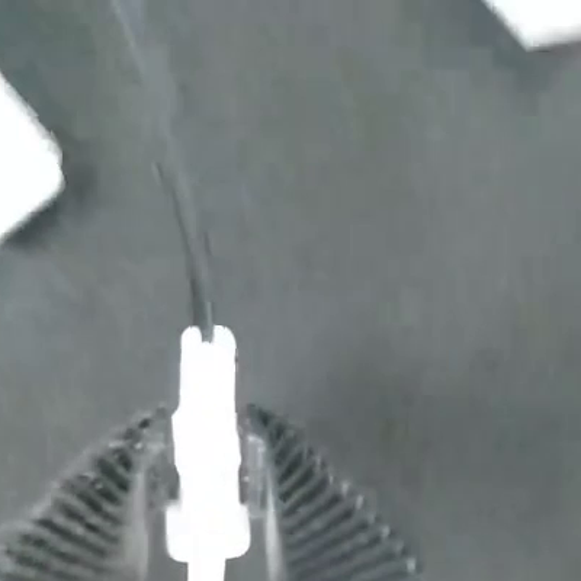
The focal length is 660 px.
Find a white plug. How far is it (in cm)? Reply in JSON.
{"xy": [205, 379], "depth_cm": 12.5}
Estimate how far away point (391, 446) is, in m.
0.20
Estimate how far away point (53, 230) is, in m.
0.17
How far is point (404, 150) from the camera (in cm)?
16.6
